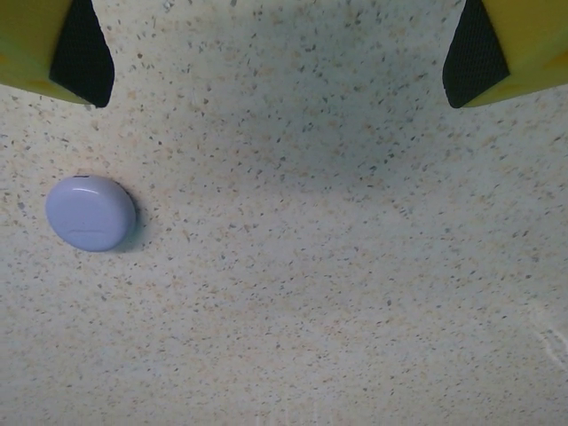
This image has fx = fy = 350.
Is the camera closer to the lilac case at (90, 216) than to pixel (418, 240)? Yes
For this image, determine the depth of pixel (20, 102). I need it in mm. Approximately 184 mm
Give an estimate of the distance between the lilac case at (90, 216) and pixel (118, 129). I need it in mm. Approximately 52 mm
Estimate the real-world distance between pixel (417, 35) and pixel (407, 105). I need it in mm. Approximately 34 mm
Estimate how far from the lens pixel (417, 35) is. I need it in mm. Approximately 169 mm
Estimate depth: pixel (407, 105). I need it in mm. Approximately 186 mm
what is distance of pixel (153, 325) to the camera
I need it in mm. Approximately 268 mm
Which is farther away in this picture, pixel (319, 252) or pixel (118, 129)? Pixel (319, 252)
